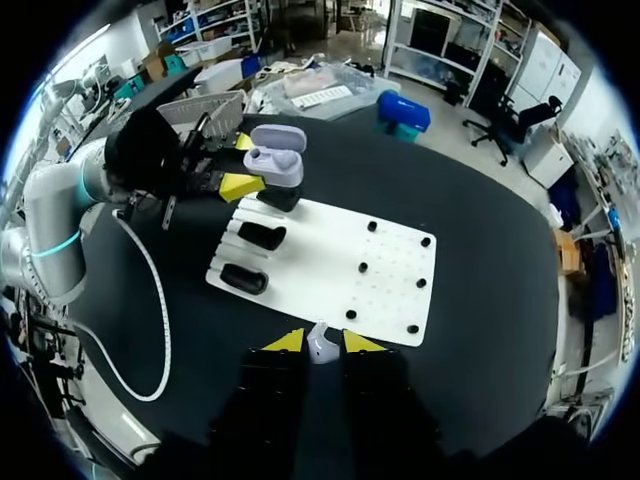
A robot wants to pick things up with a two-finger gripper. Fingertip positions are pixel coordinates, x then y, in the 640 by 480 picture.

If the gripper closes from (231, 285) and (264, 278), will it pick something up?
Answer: No

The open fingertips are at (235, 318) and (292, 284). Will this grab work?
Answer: No

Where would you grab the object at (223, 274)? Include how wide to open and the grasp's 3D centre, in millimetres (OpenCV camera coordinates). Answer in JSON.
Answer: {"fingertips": [[241, 300], [253, 264]], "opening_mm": 49, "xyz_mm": [-97, 39, 250]}

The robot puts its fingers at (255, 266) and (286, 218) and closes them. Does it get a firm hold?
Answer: Yes

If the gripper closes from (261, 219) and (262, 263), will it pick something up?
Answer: Yes

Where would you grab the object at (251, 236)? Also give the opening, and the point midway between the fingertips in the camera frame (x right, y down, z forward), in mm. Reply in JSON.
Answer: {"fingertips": [[257, 256], [271, 224]], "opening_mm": 49, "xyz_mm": [-79, -14, 271]}

